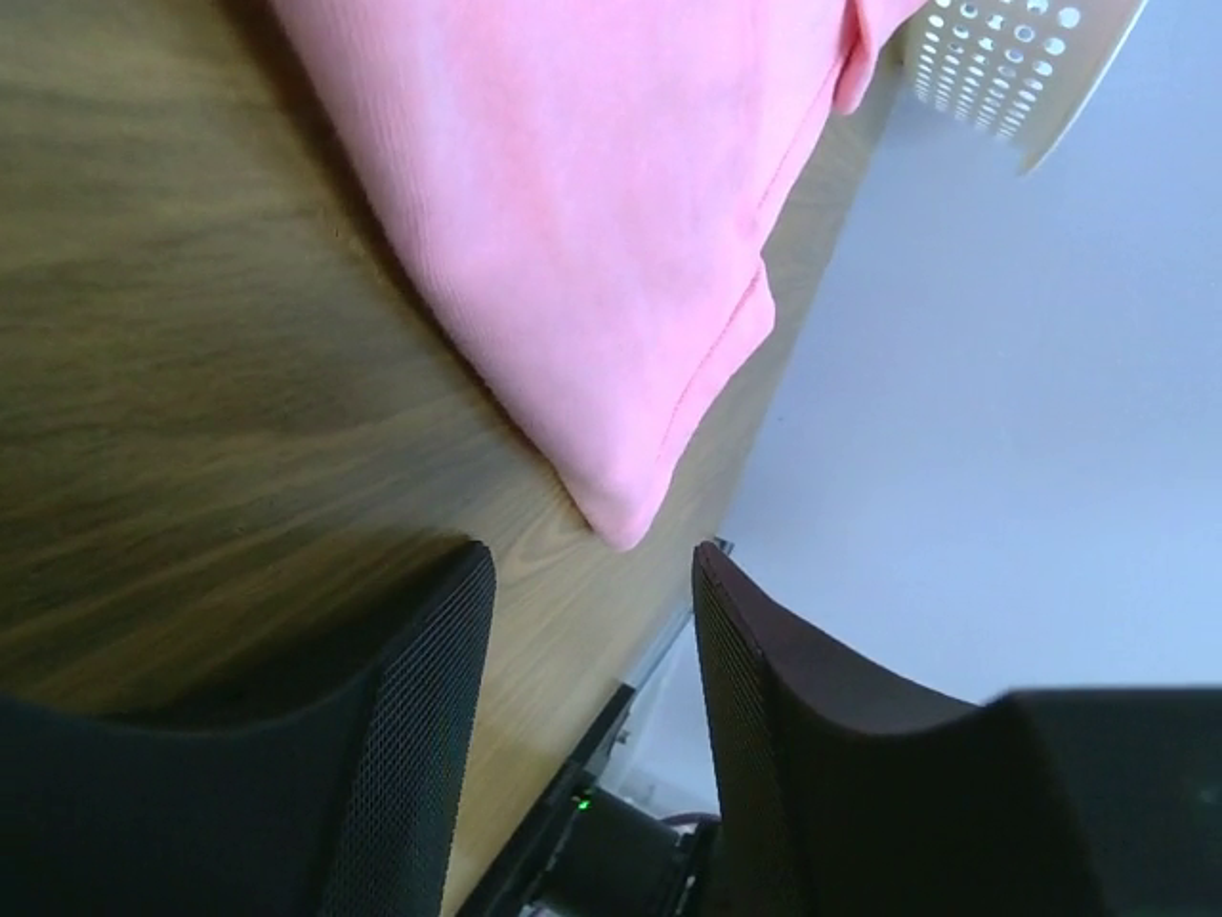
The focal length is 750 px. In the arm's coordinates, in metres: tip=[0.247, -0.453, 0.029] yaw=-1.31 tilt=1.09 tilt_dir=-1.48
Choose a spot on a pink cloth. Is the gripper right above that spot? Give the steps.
Pink cloth: pixel (579, 167)
Where the gripper would land: (510, 513)
Offset right in the image ~ 0.030 m
Offset up in the image ~ 0.063 m
Image right, in the arm's axes = (cos(yaw), sin(yaw)) = (cos(-1.31), sin(-1.31)) = (0.258, -0.966)
Image up, in the arm's axes = (-sin(yaw), cos(yaw)) = (0.966, 0.258)
Move = offset right * image right + offset up * image up = 0.030 * (0.258, -0.966) + 0.063 * (0.966, 0.258) = (0.069, -0.013) m
Goal = tip + move = (0.247, -0.453) + (0.069, -0.013) = (0.316, -0.466) m
Distance to move = sqrt(0.069**2 + (-0.013)**2) = 0.070 m
Lined up (within 0.02 m)? 0.070 >= 0.02, so no
